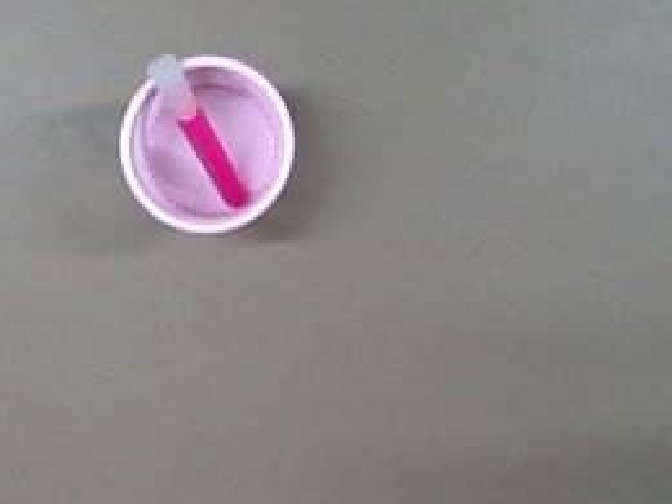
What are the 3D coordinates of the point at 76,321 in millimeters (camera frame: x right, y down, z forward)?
(-164, 43, 617)

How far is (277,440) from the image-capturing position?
24.94 inches

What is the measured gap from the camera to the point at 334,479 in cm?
63.8

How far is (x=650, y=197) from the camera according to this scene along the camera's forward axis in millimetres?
646

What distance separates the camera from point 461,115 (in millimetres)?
632

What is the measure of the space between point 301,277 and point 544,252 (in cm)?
14.7

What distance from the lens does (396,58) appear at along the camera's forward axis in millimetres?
626

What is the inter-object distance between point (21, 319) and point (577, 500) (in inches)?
14.60

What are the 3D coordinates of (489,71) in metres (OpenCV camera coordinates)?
(0.087, -0.105, 0.632)

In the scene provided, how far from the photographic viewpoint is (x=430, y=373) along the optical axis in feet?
2.10

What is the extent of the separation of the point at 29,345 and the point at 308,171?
0.673 feet

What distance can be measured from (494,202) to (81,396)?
28.2 cm

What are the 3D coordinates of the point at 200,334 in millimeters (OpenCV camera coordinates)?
(-86, 52, 625)

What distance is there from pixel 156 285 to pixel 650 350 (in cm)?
30.6

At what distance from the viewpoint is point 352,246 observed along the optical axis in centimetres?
63.1

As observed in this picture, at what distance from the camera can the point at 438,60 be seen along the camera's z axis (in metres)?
0.63

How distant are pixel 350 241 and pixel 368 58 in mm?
109

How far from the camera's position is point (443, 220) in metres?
0.64
